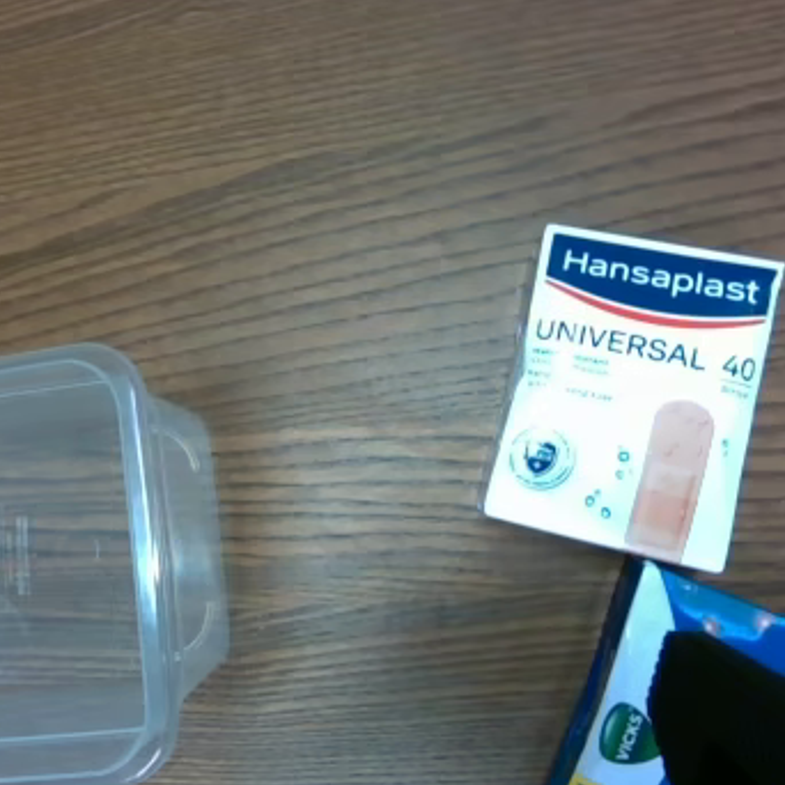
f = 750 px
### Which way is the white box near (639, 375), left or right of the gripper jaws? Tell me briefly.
right

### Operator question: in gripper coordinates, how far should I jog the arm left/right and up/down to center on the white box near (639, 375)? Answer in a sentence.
The gripper should go 11.7 cm right and 2.5 cm down.

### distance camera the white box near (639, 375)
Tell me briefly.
Roughly 25.0 cm from the viewpoint.

